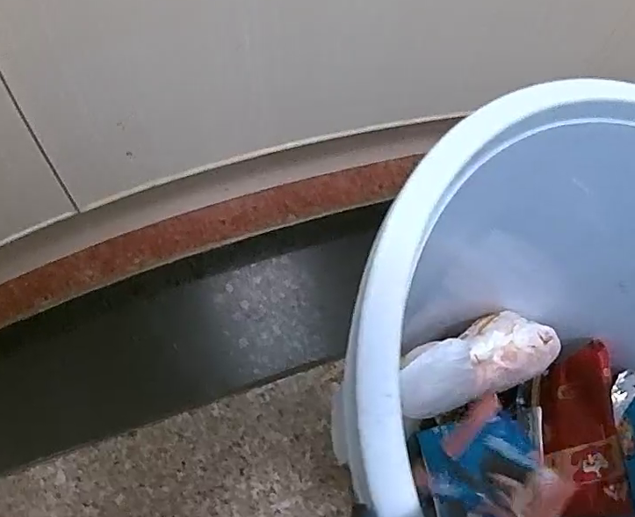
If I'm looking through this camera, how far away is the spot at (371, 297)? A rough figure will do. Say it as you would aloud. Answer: One hundred thirty millimetres
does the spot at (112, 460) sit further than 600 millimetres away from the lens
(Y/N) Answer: N
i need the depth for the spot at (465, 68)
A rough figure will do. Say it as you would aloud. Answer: Three hundred fifty-seven millimetres
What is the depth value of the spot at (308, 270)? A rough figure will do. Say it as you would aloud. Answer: Four hundred eight millimetres
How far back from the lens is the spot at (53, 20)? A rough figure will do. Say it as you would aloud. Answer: Two hundred twenty-one millimetres
